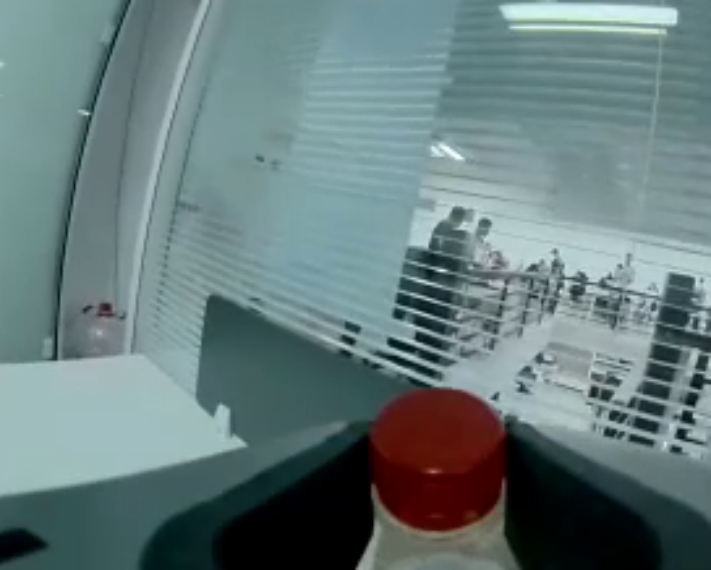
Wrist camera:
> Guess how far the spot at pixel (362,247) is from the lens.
I'd estimate 66.3 centimeters.
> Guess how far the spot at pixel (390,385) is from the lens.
I'd estimate 55.8 centimeters.
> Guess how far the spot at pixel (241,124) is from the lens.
I'd estimate 85.1 centimeters.
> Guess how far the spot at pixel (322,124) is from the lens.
I'd estimate 70.9 centimeters.
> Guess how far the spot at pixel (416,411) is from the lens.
I'd estimate 11.0 centimeters.
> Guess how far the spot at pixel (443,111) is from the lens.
I'd estimate 55.8 centimeters.
